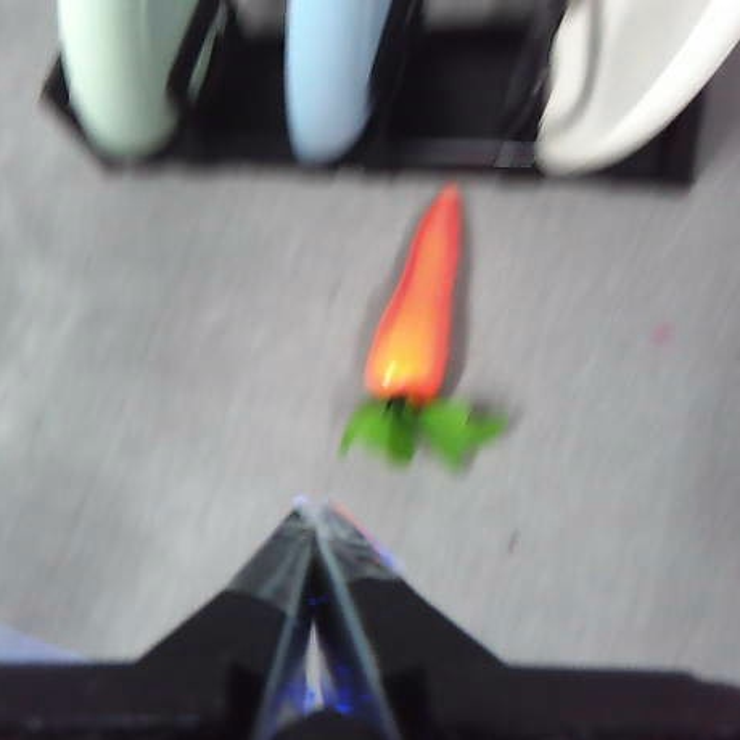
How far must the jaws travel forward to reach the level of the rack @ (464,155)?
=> 33.4 centimeters.
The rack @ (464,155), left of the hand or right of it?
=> Right.
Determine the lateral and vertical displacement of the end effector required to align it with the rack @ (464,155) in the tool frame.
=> Right: 8.9 centimeters; up: 4.3 centimeters.
